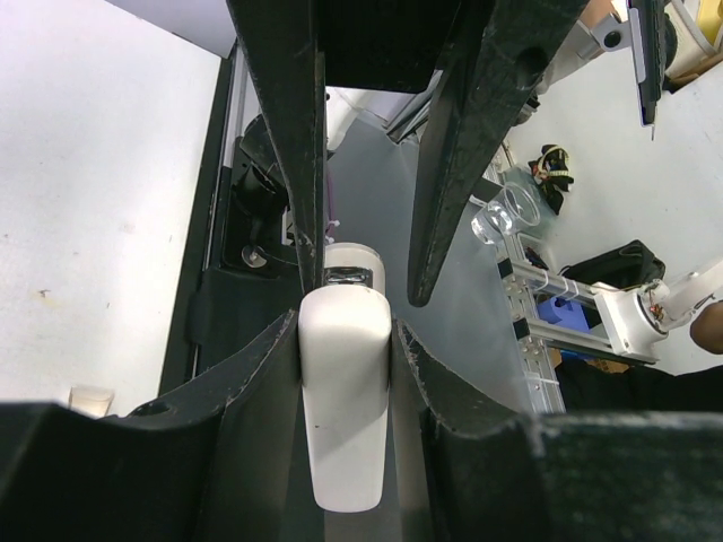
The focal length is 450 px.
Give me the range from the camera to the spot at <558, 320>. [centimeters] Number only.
84.3
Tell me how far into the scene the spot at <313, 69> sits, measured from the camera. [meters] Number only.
0.104
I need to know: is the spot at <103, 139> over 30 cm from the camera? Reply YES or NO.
YES
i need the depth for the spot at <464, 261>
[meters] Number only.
0.755
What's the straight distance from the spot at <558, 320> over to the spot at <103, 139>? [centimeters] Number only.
78.7
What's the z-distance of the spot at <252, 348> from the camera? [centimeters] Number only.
10.9
